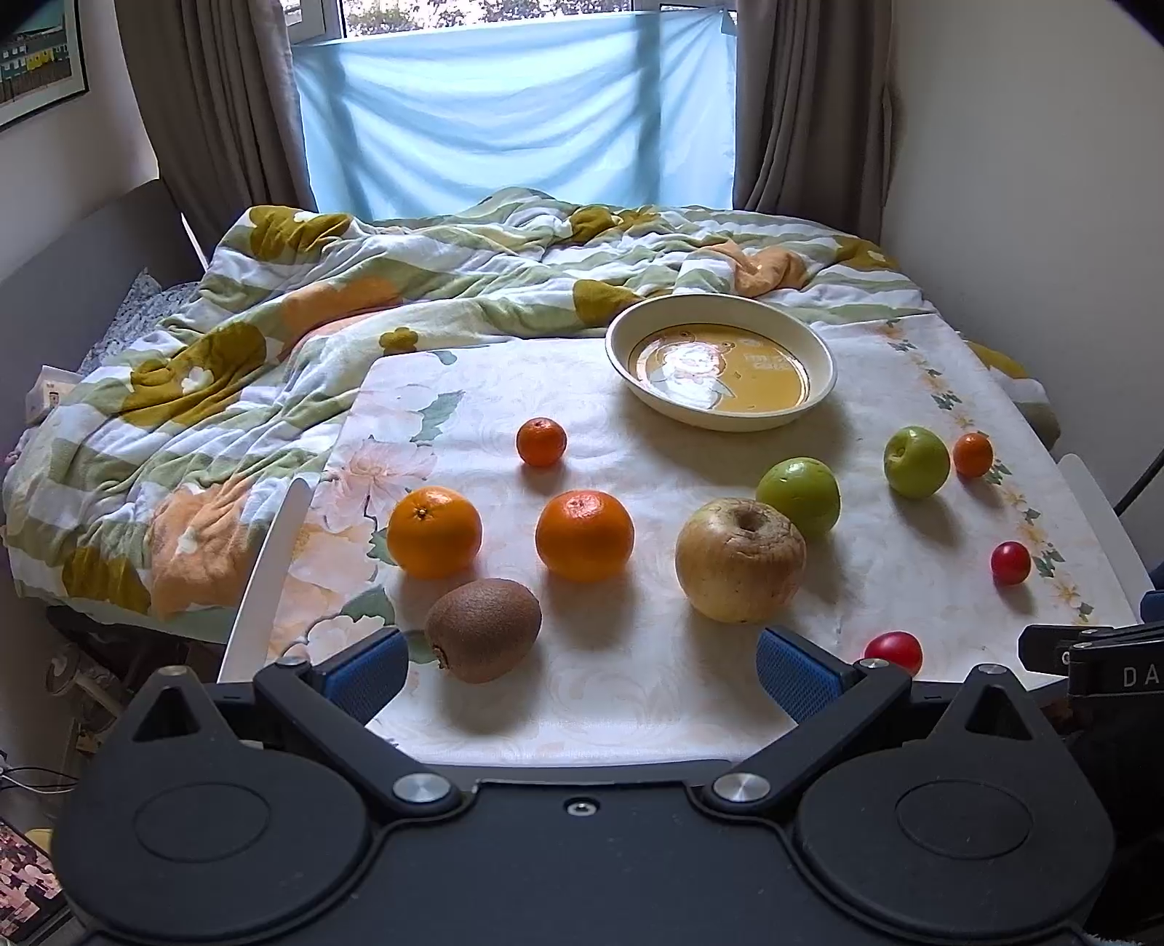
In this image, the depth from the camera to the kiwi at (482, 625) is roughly 26.6 cm.
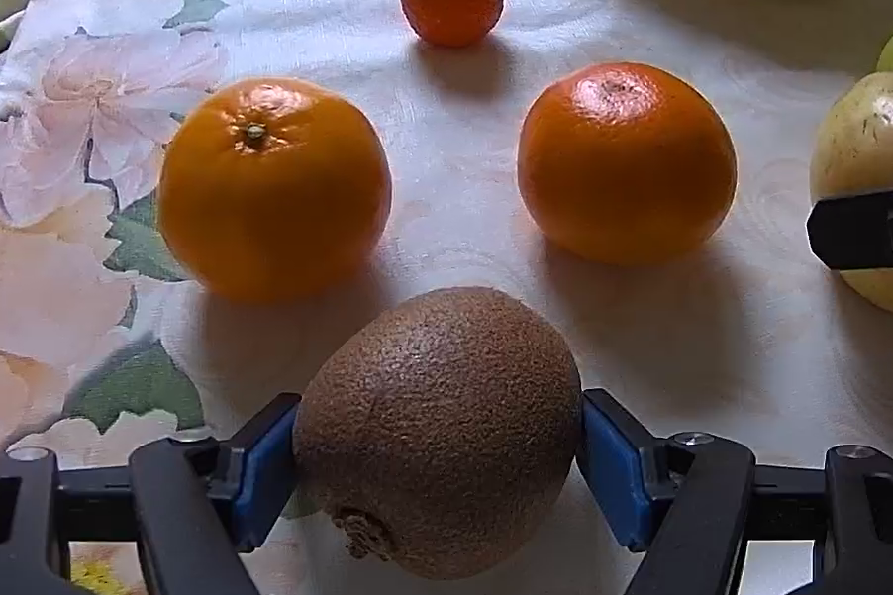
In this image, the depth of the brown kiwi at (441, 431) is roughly 11.9 cm.
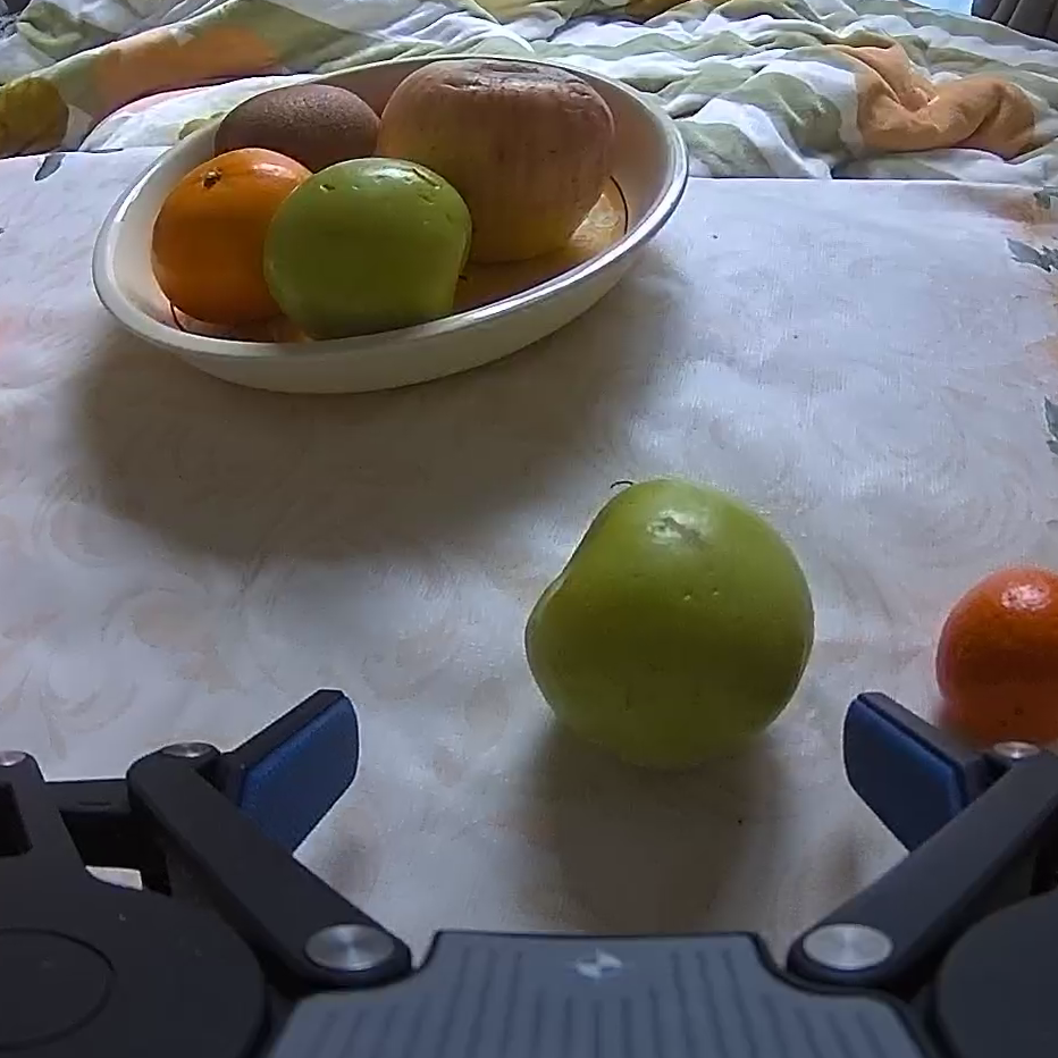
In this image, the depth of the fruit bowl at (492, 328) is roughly 20.7 cm.
